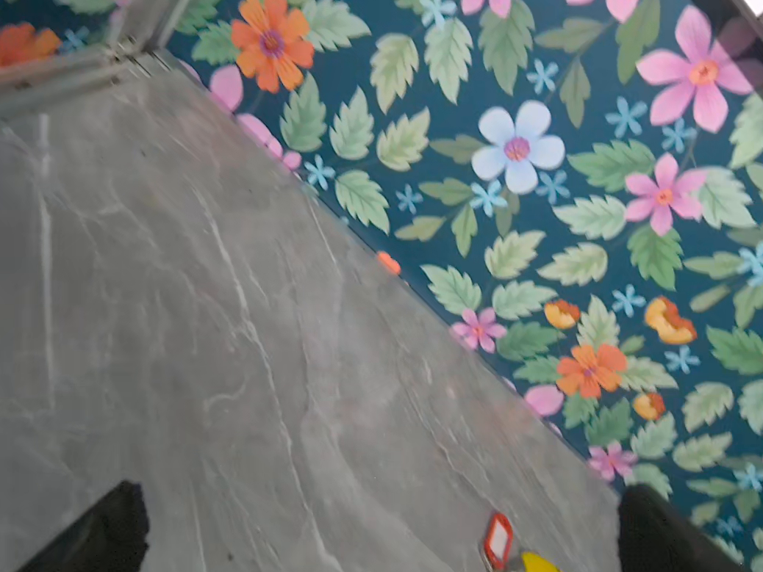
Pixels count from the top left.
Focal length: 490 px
Tell me whether the red tag is left or right of the end effector.
Right
Along the line the hand is pointing, how far ahead of the fingertips does the red tag lie (inches)?
Approx. 8.2 in
The red tag relative to the end effector axis, up/down, as seen from the wrist camera (inches)?
12.3 in down
